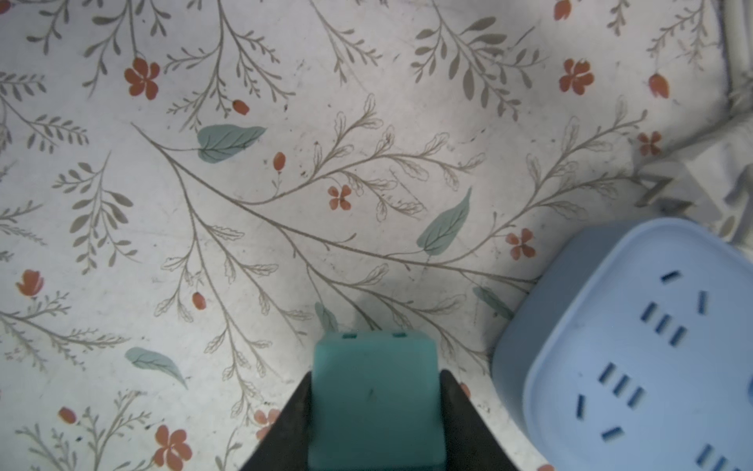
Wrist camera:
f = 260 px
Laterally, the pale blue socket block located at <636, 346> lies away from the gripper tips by 3.6 in right.
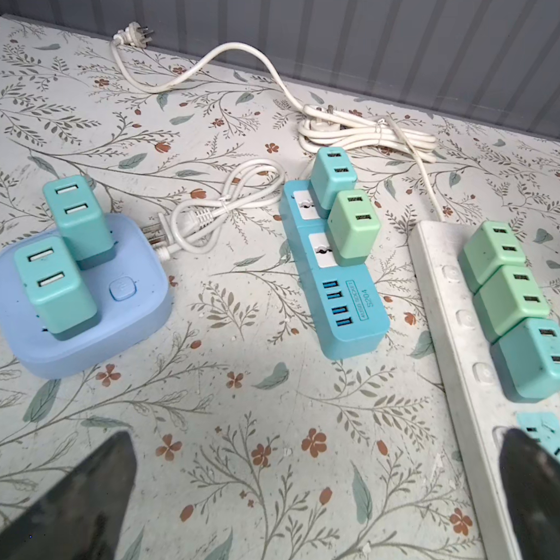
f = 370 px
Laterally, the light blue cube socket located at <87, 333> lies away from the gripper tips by 5.6 in left.
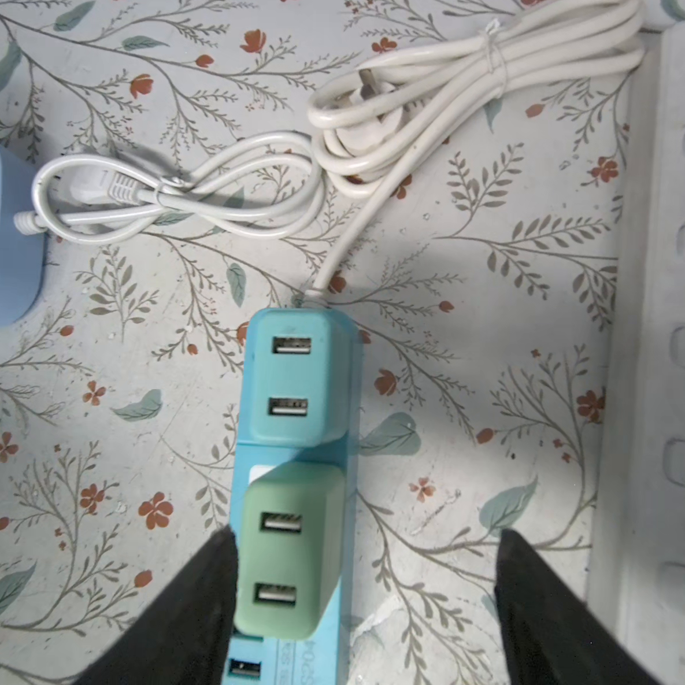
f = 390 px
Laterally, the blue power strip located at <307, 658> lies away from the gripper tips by 0.9 in left.
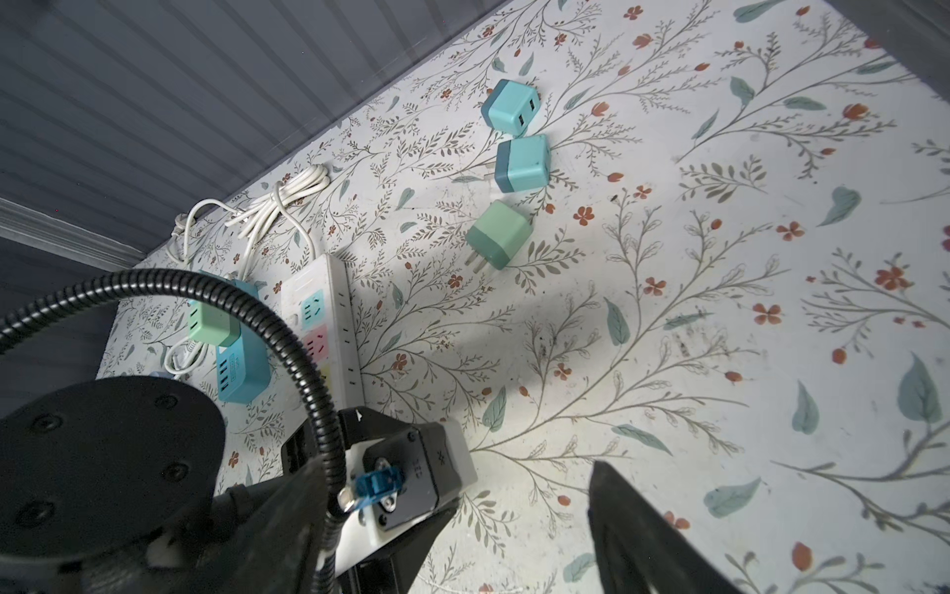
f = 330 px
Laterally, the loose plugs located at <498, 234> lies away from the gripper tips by 1.5 in right.
